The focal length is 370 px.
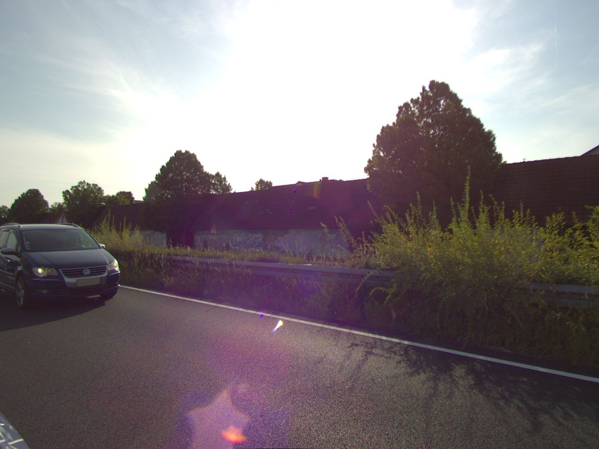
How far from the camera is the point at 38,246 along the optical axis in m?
9.79

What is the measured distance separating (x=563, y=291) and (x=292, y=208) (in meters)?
29.8

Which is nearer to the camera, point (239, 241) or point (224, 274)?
point (224, 274)

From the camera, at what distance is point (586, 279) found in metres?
5.13

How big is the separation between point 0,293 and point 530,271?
1015 cm

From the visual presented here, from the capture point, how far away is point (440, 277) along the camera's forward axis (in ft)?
19.7

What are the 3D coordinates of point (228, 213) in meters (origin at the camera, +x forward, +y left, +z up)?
(40.03, 7.70, 1.15)

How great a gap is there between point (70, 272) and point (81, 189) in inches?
2558

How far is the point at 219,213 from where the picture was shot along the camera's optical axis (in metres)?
41.1

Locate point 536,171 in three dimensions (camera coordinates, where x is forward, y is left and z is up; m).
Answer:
(23.73, -14.54, 3.14)

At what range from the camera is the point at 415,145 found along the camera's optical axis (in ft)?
74.8

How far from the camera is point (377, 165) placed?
24.5 m

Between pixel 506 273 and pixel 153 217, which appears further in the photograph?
pixel 153 217

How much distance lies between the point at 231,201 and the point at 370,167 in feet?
65.5

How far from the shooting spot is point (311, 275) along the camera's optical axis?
7.70 metres

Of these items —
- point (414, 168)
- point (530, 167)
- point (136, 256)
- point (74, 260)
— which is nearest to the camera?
point (74, 260)

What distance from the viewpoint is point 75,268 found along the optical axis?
8600mm

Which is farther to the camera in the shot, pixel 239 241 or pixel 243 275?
pixel 239 241

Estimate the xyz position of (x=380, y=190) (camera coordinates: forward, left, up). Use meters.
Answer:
(24.45, -5.20, 2.16)

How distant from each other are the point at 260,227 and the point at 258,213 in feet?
7.90

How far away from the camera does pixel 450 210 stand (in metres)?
23.6

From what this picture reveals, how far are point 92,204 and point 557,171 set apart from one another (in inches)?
2610

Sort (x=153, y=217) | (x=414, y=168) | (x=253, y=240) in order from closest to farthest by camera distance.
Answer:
(x=414, y=168) → (x=253, y=240) → (x=153, y=217)
